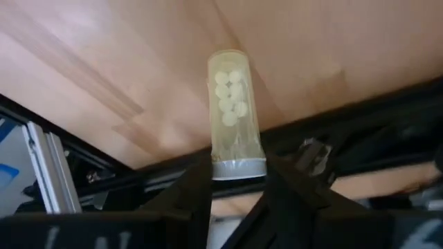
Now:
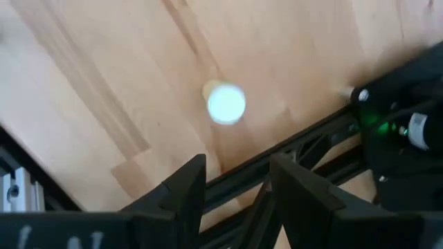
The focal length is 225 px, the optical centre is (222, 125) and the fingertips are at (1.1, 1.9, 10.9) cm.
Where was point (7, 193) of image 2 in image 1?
[29, 143]
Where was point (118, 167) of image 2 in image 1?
[120, 127]
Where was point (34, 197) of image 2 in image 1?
[52, 147]
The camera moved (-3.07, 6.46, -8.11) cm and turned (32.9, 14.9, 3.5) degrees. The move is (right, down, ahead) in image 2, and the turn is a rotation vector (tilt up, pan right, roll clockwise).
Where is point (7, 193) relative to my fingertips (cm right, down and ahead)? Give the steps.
In image 1: (29, 143)
Lens distortion: small
With the camera's turn undone = (29, 143) rotated by (-32.9, -14.9, -3.5) degrees = (-211, 373)
Disparity in x = -211 - 7 = -218 px
Pixels from centre = -211 - 222 = -433 px
Depth = (focal length × move right - pixels from centre × move ahead) / disparity = (225 × (-3.07) - (-433) × (-8.11)) / (-218) = (-690.75 - 3511.63) / (-218) = -4202.38 / (-218) = 19.3 cm
Right of the camera ≈ -18.6 cm
Down from the camera ≈ 5.9 cm
From the fingertips = (right, down, depth) - fingertips = (-18.6, 5.9, 19.3) - (1.1, 1.9, 10.9) = (-19.7, 4.0, 8.4) cm
Between the fingers? no
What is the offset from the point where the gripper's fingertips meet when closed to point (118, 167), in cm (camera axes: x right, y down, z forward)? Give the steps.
In image 1: (120, 127)
Lens distortion: small
With the camera's turn undone = (120, 127) rotated by (-32.9, -14.9, -3.5) degrees = (4, 304)
Disparity in y = 304 - 167 = 137 px
Pixels from centre = 304 - 125 = 179 px
Depth = (focal length × move down - pixels from centre × move ahead) / disparity = (225 × 6.46 - 179 × (-8.11)) / 137 = (1453.5 - (-1451.69)) / 137 = 2905.19 / 137 = 21.2 cm
Right of the camera = (x - centre x) × depth / focal length = (118 - 222) × 21.2 / 225 = -9.8 cm
Down from the camera = (y - centre y) × depth / focal length = (167 - 125) × 21.2 / 225 = 4.0 cm
From the fingertips = (right, down, depth) - fingertips = (-9.8, 4.0, 21.2) - (1.1, 1.9, 10.9) = (-10.9, 2.1, 10.3) cm
Between the fingers? no
